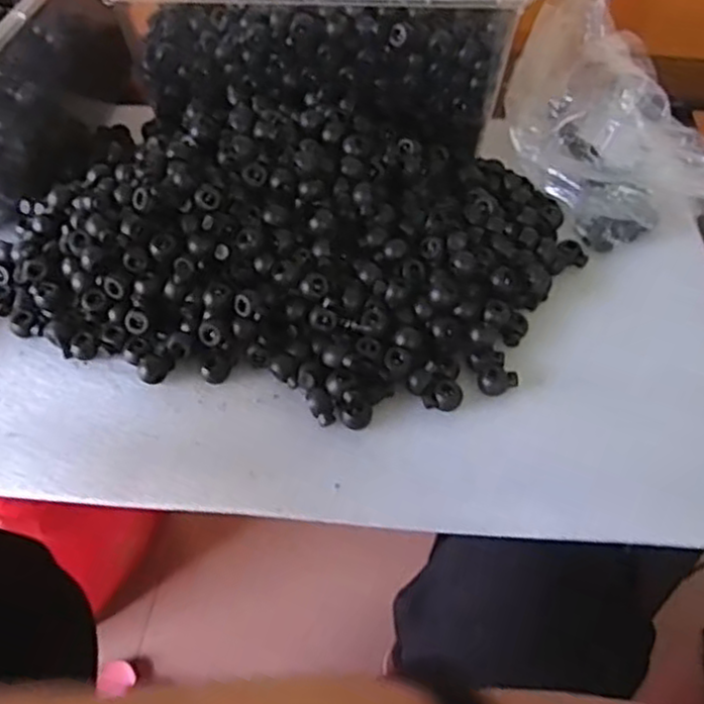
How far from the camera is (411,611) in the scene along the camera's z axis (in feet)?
2.09

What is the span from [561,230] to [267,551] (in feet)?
2.54

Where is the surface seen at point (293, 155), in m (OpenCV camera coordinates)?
(-0.037, -0.124, 0.460)

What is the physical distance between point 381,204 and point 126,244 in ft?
0.53

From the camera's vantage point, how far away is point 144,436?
420mm

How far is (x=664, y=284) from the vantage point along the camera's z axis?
1.628 ft

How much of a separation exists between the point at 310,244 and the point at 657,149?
0.27 metres

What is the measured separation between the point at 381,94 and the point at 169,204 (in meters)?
0.18

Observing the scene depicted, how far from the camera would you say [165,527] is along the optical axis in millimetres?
1154

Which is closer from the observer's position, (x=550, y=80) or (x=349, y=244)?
(x=349, y=244)

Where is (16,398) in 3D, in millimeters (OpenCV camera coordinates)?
(-200, 28, 436)

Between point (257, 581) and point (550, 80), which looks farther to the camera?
point (257, 581)

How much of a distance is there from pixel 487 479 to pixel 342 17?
316 millimetres

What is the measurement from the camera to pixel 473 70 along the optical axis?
1.661ft

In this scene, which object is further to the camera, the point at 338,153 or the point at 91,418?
the point at 338,153

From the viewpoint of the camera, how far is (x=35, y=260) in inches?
18.18

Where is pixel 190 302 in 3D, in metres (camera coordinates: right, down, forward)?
(-0.099, -0.030, 0.448)

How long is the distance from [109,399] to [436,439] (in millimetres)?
191

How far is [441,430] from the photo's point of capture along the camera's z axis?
0.42 m

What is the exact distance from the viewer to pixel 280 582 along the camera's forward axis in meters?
1.12

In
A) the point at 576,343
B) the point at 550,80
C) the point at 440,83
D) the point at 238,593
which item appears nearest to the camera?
the point at 576,343

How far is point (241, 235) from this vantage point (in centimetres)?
45.2

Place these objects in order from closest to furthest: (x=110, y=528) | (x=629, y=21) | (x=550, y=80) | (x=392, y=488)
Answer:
1. (x=392, y=488)
2. (x=550, y=80)
3. (x=629, y=21)
4. (x=110, y=528)
